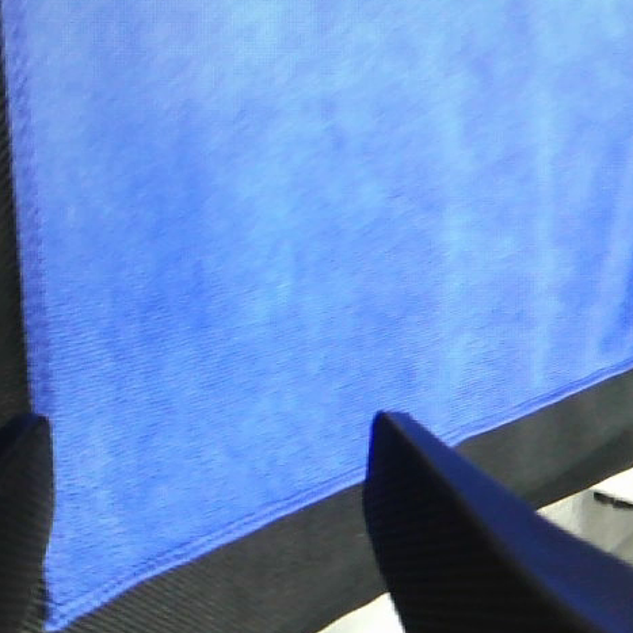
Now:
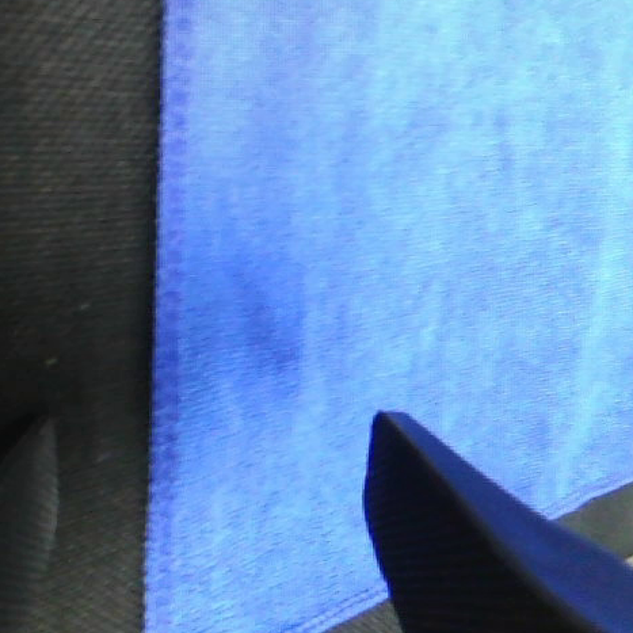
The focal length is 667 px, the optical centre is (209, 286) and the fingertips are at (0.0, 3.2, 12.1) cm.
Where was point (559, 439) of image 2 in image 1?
[427, 383]
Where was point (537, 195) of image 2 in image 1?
[374, 170]
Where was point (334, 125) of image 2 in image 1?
[168, 113]
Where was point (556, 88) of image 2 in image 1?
[379, 78]
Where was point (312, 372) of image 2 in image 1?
[175, 321]
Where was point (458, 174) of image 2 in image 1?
[294, 152]
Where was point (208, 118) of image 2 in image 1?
[50, 108]
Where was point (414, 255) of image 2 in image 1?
[260, 221]
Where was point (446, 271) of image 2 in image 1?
[294, 235]
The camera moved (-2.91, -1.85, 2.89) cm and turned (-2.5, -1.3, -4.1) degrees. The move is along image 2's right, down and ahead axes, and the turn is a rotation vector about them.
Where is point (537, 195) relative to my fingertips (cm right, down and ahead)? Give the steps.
Same point in image 1: (374, 170)
Lens distortion: small
Without the rotation = (374, 170) rotated by (2.5, 1.3, 4.1) degrees = (401, 152)
Shift in x = 401 - 537 = -136 px
Pixels from centre = 401 - 209 = 192 px
Depth = (focal length × move right - pixels from centre × move ahead) / shift = (667 × (-2.91) - 192 × 2.89) / (-136) = (-1940.97 - 554.88) / (-136) = -2495.85 / (-136) = 18.4 cm
Right of the camera = (x - centre x) × depth / focal length = (537 - 209) × 18.4 / 667 = 9.0 cm
Down from the camera = (y - centre y) × depth / focal length = (195 - 286) × 18.4 / 667 = -2.5 cm
Offset = (right, down, depth) - fingertips = (9.0, -2.5, 18.4) - (0.0, 3.2, 12.1) = (9.0, -5.7, 6.3) cm
Between the fingers? no
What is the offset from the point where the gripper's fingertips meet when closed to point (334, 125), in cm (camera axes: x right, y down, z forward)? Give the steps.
Same point in image 1: (168, 113)
Lens distortion: small
Without the rotation = (168, 113) rotated by (2.5, 1.3, 4.1) degrees = (196, 80)
Shift in x = 196 - 334 = -138 px
Pixels from centre = 196 - 209 = -13 px
Depth = (focal length × move right - pixels from centre × move ahead) / shift = (667 × (-2.91) - (-13) × 2.89) / (-138) = (-1940.97 - (-37.57)) / (-138) = -1903.4 / (-138) = 13.8 cm
Right of the camera = (x - centre x) × depth / focal length = (334 - 209) × 13.8 / 667 = 2.6 cm
Down from the camera = (y - centre y) × depth / focal length = (125 - 286) × 13.8 / 667 = -3.3 cm
Offset = (right, down, depth) - fingertips = (2.6, -3.3, 13.8) - (0.0, 3.2, 12.1) = (2.6, -6.5, 1.7) cm
Between the fingers? no
